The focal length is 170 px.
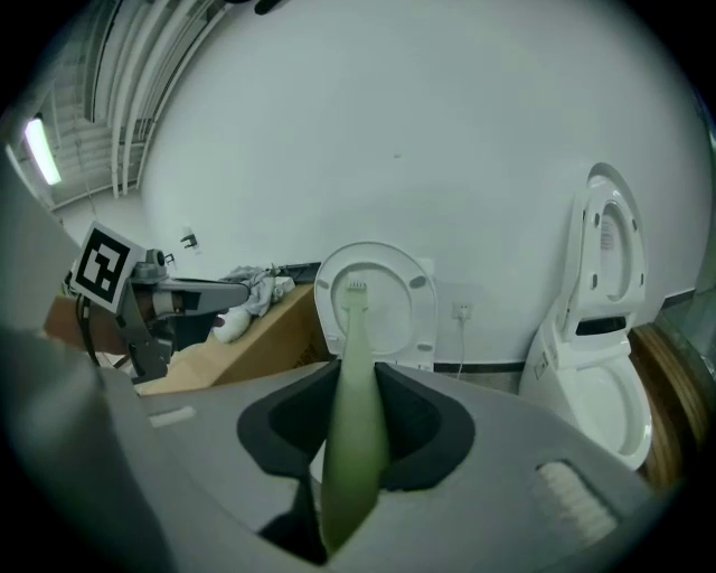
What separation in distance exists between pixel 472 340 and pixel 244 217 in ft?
4.13

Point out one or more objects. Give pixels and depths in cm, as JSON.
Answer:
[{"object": "handle", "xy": [356, 431], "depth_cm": 7.0}]

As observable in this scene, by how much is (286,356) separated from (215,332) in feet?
0.82

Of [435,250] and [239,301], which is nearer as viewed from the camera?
[239,301]

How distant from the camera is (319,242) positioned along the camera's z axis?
677mm

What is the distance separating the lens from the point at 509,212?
412 millimetres

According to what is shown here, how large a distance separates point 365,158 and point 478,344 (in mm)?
909

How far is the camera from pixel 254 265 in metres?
0.86

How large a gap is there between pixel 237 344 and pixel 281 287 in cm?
28.0

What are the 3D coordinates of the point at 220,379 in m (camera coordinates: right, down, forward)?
(-0.348, 0.249, 0.326)

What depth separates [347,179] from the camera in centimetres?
53.8

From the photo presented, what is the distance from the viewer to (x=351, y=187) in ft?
1.79

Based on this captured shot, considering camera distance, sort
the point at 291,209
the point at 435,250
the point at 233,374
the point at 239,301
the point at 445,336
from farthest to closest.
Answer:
1. the point at 445,336
2. the point at 291,209
3. the point at 435,250
4. the point at 233,374
5. the point at 239,301

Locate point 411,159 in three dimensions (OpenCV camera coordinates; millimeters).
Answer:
(166, -383, 449)

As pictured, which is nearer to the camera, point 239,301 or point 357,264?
point 239,301

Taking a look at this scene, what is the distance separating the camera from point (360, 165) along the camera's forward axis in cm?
50.4

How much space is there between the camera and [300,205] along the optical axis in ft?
2.06

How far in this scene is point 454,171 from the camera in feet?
1.39
